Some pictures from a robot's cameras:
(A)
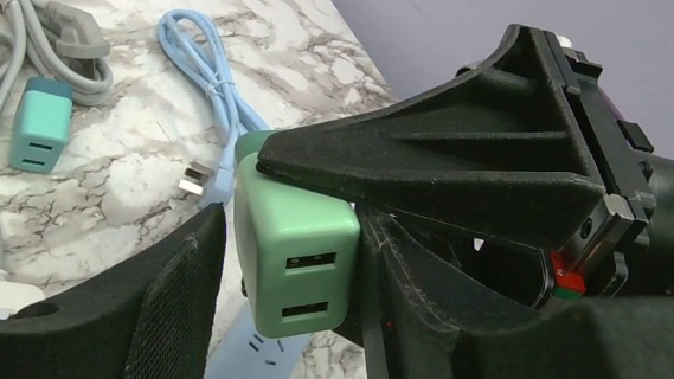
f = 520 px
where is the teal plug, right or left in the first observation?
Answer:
left
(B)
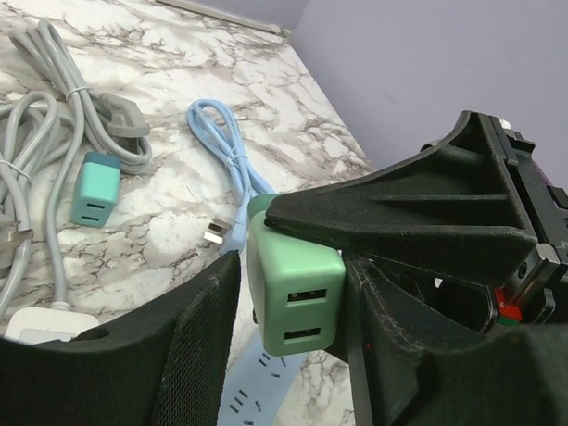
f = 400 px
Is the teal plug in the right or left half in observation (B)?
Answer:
left
